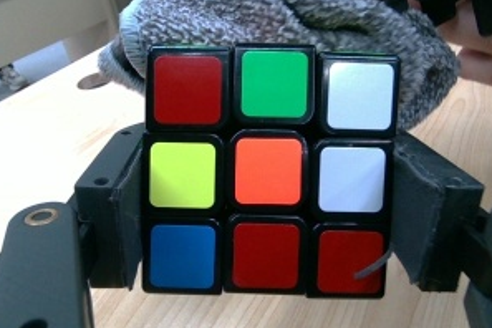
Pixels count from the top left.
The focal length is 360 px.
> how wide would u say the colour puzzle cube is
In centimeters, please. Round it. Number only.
6
